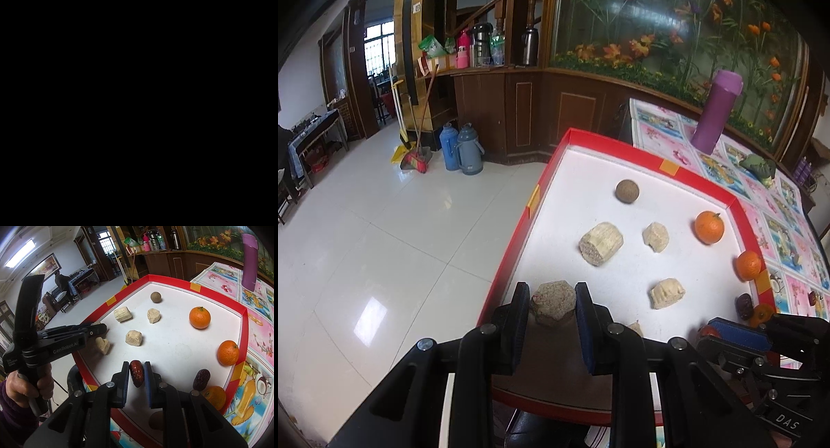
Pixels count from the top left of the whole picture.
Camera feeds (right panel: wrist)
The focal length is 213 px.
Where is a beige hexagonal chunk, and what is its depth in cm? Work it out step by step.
Location: (554, 303)
Edges: (550, 281), (557, 327)
Size in the image = √((557 − 550)² + (327 − 281)²) = 47 px
Physical size ≈ 2.6 cm
Depth = focal length × physical size / size in the image = 213 × 2.6 / 47 = 11.8 cm
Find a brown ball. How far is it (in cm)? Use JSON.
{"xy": [627, 191], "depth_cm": 18.8}
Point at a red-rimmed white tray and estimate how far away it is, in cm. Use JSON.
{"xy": [571, 135], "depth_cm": 23.7}
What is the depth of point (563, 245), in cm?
15.9
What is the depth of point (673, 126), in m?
0.451
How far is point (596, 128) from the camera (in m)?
1.270
